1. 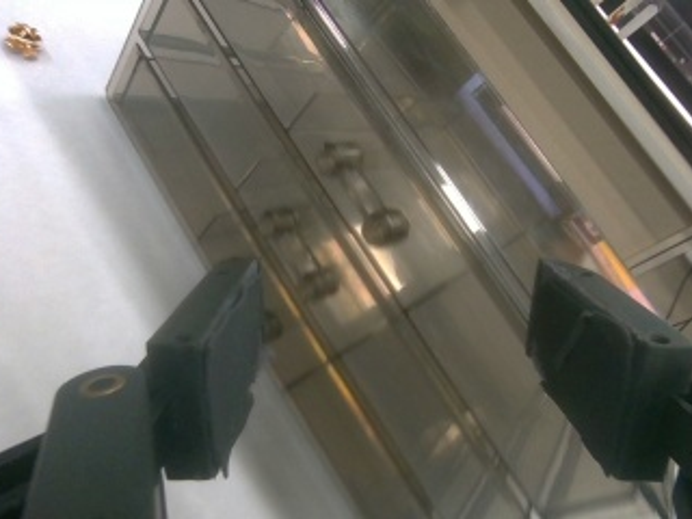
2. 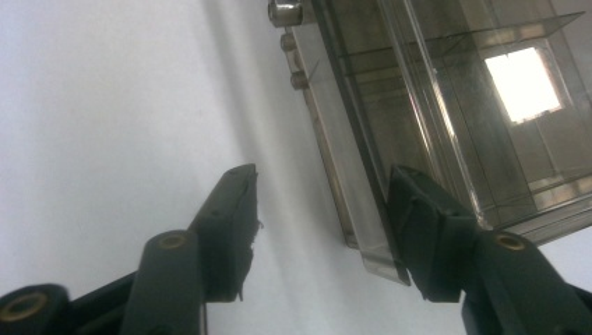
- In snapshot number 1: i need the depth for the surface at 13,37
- About 7.6 inches.
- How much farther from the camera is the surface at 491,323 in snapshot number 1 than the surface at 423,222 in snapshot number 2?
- 1.6 inches.
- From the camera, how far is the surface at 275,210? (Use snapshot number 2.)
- About 7.5 inches.
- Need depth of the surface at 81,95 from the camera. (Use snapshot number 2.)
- About 7.1 inches.
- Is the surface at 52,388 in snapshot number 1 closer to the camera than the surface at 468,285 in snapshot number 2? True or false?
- False.
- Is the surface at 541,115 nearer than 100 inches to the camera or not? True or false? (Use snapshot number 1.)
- True.
